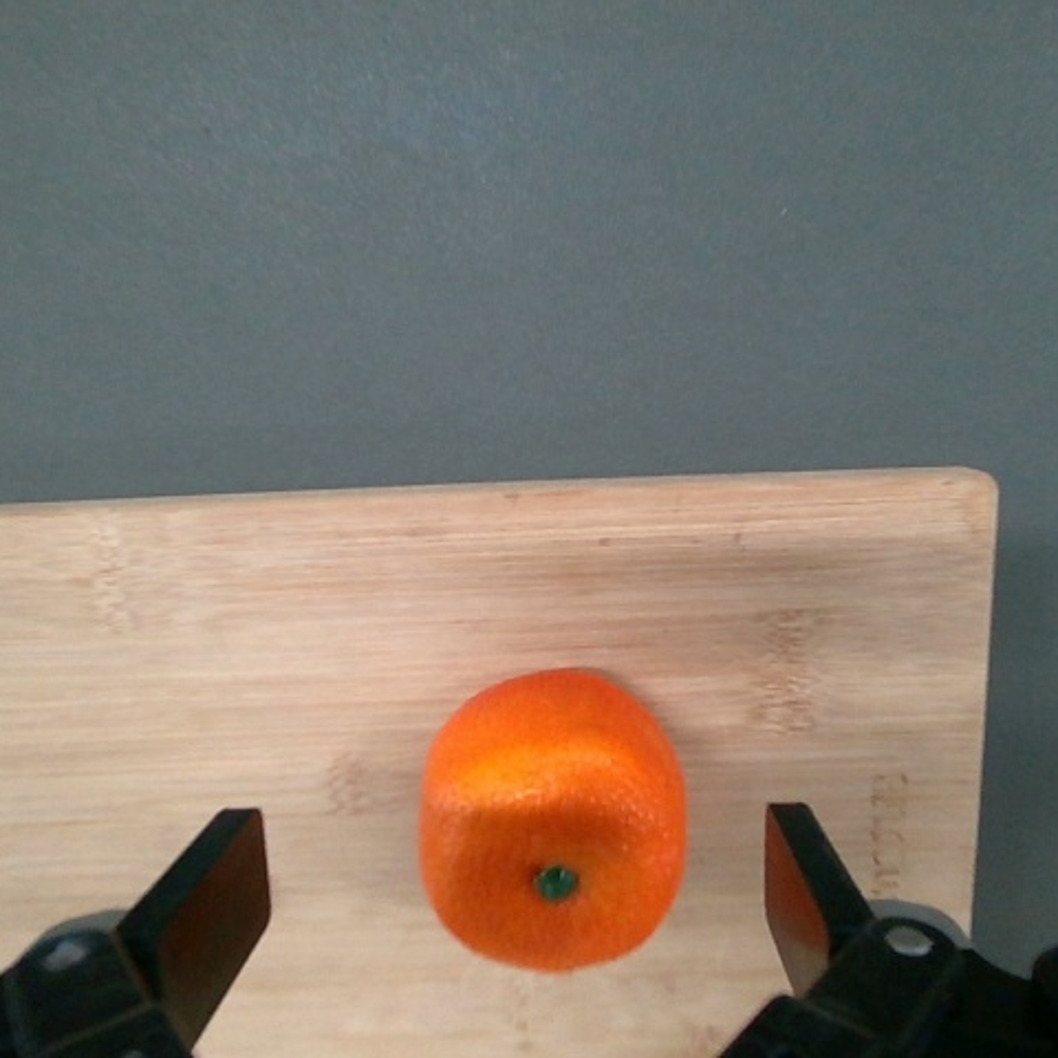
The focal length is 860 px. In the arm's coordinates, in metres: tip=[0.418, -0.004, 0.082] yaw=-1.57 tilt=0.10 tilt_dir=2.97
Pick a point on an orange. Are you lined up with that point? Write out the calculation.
Orange: at (554, 821)
Where the gripper would land: (528, 802)
Offset right in the image: about 0.006 m
Offset up in the image: about -0.005 m
Image right, in the arm's axes = (cos(yaw), sin(yaw)) = (cos(-1.57), sin(-1.57)) = (0.001, -1.000)
Image up, in the arm's axes = (-sin(yaw), cos(yaw)) = (1.000, 0.001)
Move = offset right * image right + offset up * image up = 0.006 * (0.001, -1.000) + (-0.005) * (1.000, 0.001) = (-0.005, -0.006) m
New position = tip + move = (0.418, -0.004) + (-0.005, -0.006) = (0.413, -0.010) m
Length of the move = sqrt((-0.005)^2 + (-0.006)^2) = 0.008 m
Lined up (within 0.02 m)? 0.008 < 0.02, so yes
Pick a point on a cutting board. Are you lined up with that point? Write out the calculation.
Cutting board: at (93, 673)
Where the gripper would land: (528, 802)
Offset right in the image: about -0.125 m
Offset up in the image: about 0.013 m
Image right, in the arm's axes = (cos(yaw), sin(yaw)) = (cos(-1.57), sin(-1.57)) = (0.001, -1.000)
Image up, in the arm's axes = (-sin(yaw), cos(yaw)) = (1.000, 0.001)
Move = offset right * image right + offset up * image up = -0.125 * (0.001, -1.000) + 0.013 * (1.000, 0.001) = (0.013, 0.125) m
New position = tip + move = (0.418, -0.004) + (0.013, 0.125) = (0.431, 0.121) m
Length of the move = sqrt(0.013^2 + 0.125^2) = 0.126 m
Lined up (within 0.02 m)? 0.126 >= 0.02, so no
